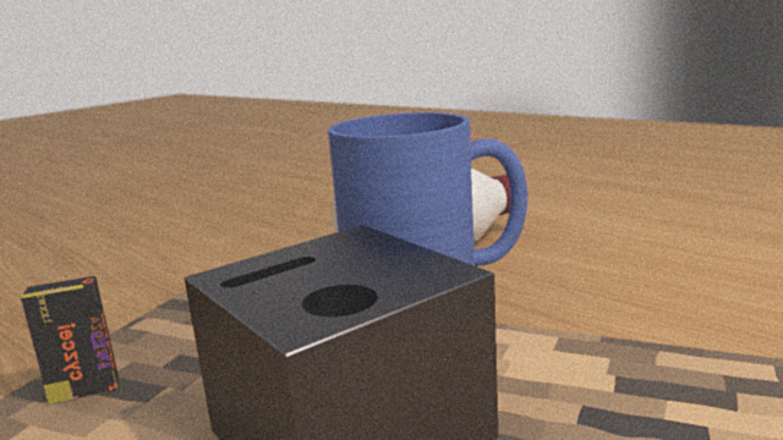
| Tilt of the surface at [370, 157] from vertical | 0 degrees |
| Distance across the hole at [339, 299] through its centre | 2.7 cm |
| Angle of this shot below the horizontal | 18 degrees |
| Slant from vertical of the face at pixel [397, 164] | 0 degrees |
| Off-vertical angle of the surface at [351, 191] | 0 degrees |
